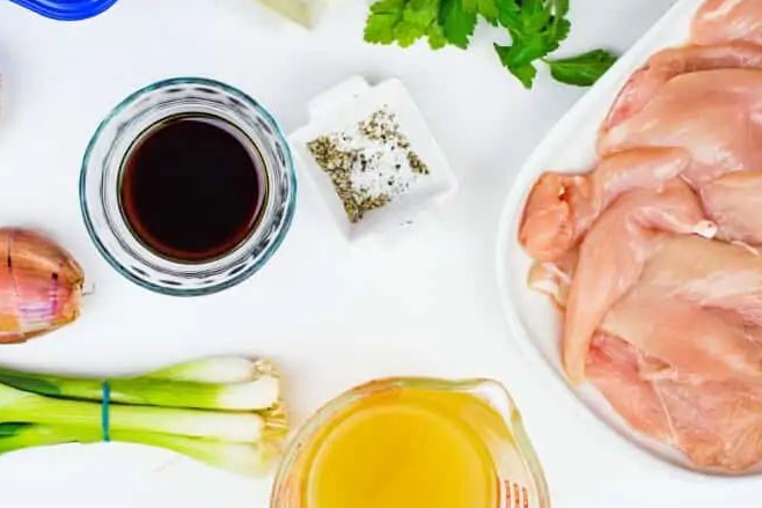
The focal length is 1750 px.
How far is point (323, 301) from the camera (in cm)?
71.2
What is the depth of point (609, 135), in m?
0.691
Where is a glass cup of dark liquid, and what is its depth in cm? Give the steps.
Location: (187, 186)
Endpoints: (132, 279), (241, 93)
Span in pixels = sqrt((241 - 132)^2 + (279 - 93)^2) = 216 px
Real span: about 8.5 cm
Distance = focal length * real span / span in pixels = 1750 * 8.5 / 216 = 68.9 cm
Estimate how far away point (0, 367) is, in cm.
71.3
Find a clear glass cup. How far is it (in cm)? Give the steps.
Location: (114, 166)
Endpoints: (116, 267), (254, 102)
Span in pixels = sqrt((254 - 116)^2 + (267 - 102)^2) = 215 px
Real span: about 8.4 cm
Distance = focal length * real span / span in pixels = 1750 * 8.4 / 215 = 68.4 cm
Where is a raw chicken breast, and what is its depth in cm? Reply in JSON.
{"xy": [740, 310], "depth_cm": 69.1}
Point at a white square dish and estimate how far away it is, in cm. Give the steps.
Location: (350, 115)
Endpoints: (329, 90), (418, 218)
Span in pixels = sqrt((418 - 329)^2 + (218 - 90)^2) = 156 px
Real span: about 6.2 cm
Distance = focal length * real span / span in pixels = 1750 * 6.2 / 156 = 69.6 cm
